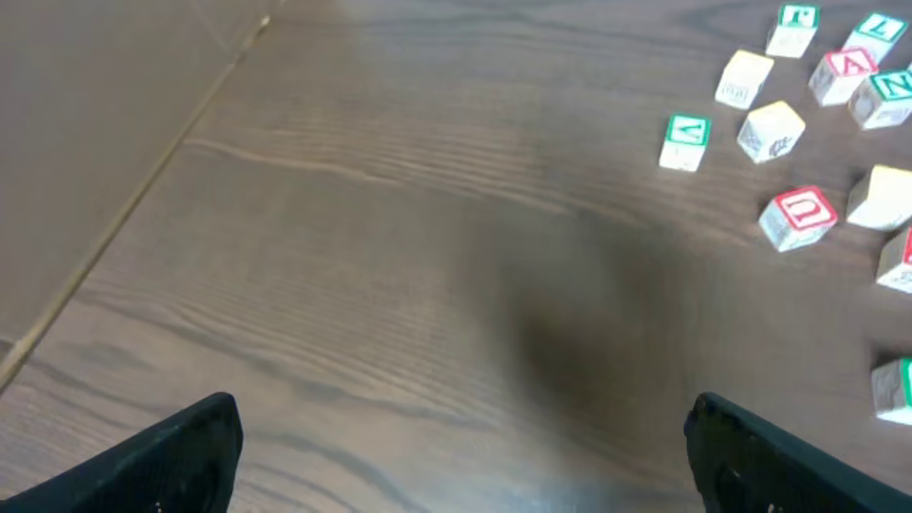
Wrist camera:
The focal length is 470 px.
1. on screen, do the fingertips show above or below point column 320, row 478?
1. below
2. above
2. above
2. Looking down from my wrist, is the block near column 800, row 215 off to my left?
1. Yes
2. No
2. No
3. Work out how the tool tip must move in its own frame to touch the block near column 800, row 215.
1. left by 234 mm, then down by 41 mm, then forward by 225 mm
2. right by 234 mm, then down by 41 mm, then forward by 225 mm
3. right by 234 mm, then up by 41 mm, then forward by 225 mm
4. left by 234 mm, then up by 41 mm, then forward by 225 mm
2. right by 234 mm, then down by 41 mm, then forward by 225 mm
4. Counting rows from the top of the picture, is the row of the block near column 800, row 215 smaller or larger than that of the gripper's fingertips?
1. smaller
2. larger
1. smaller
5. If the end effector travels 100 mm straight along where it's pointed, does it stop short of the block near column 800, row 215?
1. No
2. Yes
2. Yes
